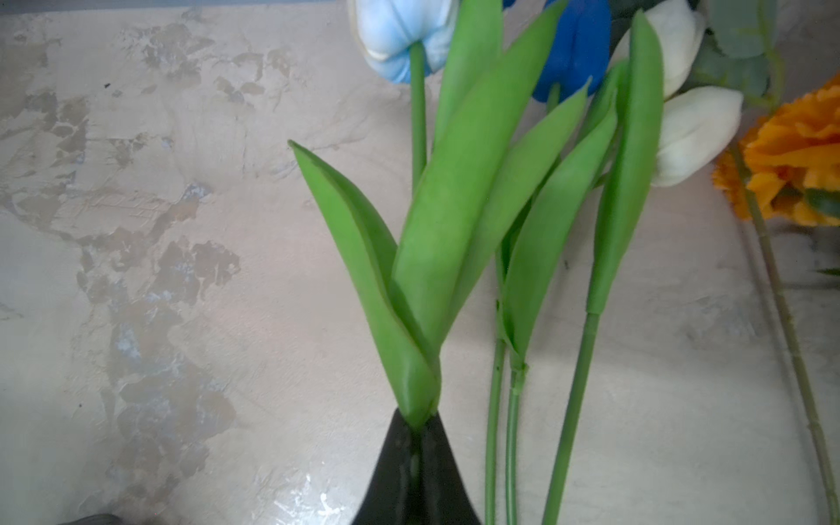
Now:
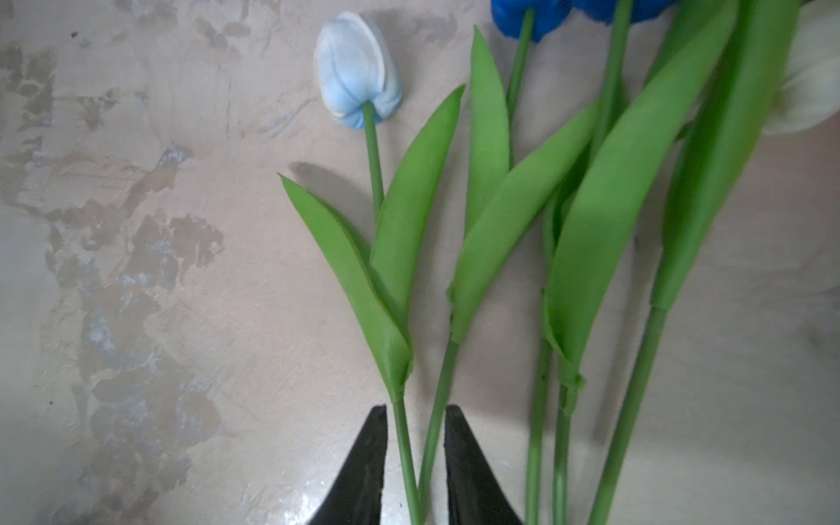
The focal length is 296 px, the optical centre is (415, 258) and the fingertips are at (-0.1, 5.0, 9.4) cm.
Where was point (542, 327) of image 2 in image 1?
[498, 329]
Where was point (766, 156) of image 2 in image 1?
[657, 201]
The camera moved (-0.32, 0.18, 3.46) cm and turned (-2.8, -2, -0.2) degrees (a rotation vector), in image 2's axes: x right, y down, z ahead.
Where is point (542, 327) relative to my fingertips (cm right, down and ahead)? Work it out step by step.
Same point in image 1: (498, 329)
Lens distortion: small
With the camera's turn undone = (498, 329) rotated by (2.8, 2, 0.2) degrees = (508, 315)
Parallax in x = 508 - 542 = -34 px
Pixels from centre = 508 - 415 = 93 px
Depth = (focal length * move right - pixels from centre * move ahead) / parallax = (296 * (-0.32) - 93 * 3.46) / (-34) = (-94.72 - 321.78) / (-34) = -416.5 / (-34) = 12.2 cm
Right of the camera ~ 5.3 cm
Down from the camera ~ 2.7 cm
From the fingertips = (right, down, depth) - fingertips = (5.3, 2.7, 12.2) - (-0.1, 5.0, 9.4) = (5.4, -2.3, 2.8) cm
Between the fingers? no
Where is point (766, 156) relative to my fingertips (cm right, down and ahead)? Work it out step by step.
Same point in image 1: (657, 201)
Lens distortion: small
With the camera's turn undone = (657, 201) rotated by (2.8, 2, 0.2) degrees = (678, 185)
Parallax in x = 678 - 766 = -88 px
Pixels from centre = 678 - 415 = 263 px
Depth = (focal length * move right - pixels from centre * move ahead) / parallax = (296 * (-0.32) - 263 * 3.46) / (-88) = (-94.72 - 909.98) / (-88) = -1004.7 / (-88) = 11.4 cm
Right of the camera ~ 13.6 cm
Down from the camera ~ -3.7 cm
From the fingertips = (right, down, depth) - fingertips = (13.6, -3.7, 11.4) - (-0.1, 5.0, 9.4) = (13.7, -8.7, 2.0) cm
Between the fingers? no
